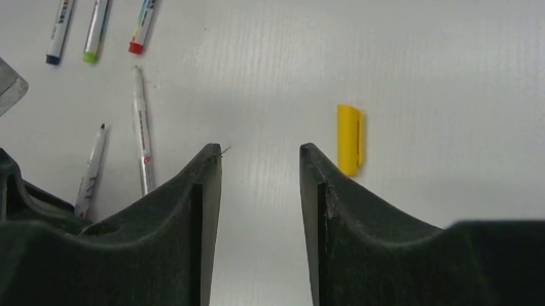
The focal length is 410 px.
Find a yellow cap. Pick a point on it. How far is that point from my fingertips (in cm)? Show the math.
Where the fingertips would meet: pixel (259, 152), depth ≈ 15.0 cm
Yellow cap: pixel (348, 140), depth ≈ 23.3 cm
Ahead = object depth - fingertip depth = 23.3 - 15.0 = 8.3 cm
Right of the fingertips ≈ 5.0 cm
Down from the fingertips ≈ 0.2 cm
Total distance = √(ahead² + right² + down²) = √(8.3² + 5.0² + 0.2²) = 9.7 cm
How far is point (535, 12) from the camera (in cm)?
21.2
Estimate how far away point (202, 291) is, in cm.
9.6
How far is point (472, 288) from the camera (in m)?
0.03
